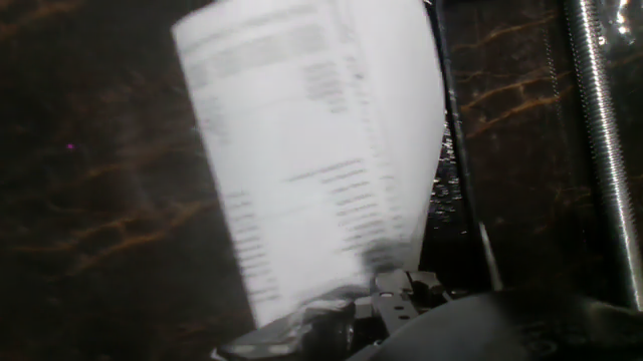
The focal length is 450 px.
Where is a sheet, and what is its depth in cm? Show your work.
Position in the image: (312, 150)
Opposite edges: (212, 171), (443, 105)
Apparent size = √((443 - 212)² + (171 - 105)²) = 240 px
Physical size ≈ 14.5 cm
Distance = focal length · physical size / apparent size = 450 · 14.5 / 240 = 27.2 cm
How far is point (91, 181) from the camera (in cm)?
28.0
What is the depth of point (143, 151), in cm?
27.9
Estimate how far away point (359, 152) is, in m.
0.274
